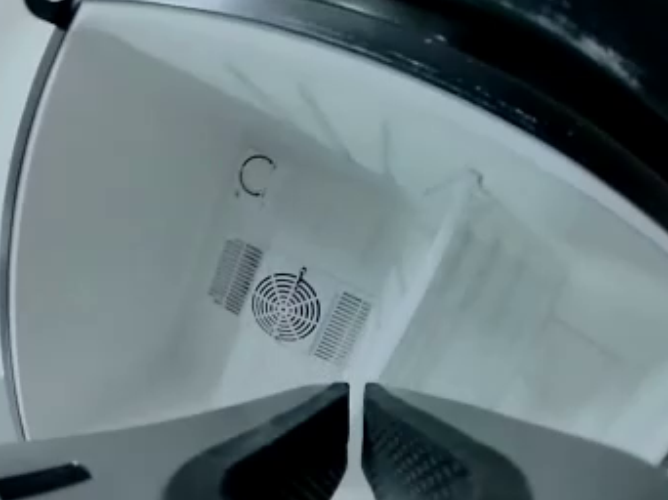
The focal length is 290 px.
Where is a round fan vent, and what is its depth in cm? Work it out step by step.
Position in the image: (284, 299)
Edges: (252, 305), (319, 305)
Span in pixels = 319 − 252 = 67 px
Physical span ≈ 7.7 cm
Depth = focal length × physical span / span in pixels = 290 × 7.7 / 67 = 33.3 cm
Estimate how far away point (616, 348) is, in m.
0.156
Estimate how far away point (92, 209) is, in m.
0.172
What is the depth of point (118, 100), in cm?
15.1
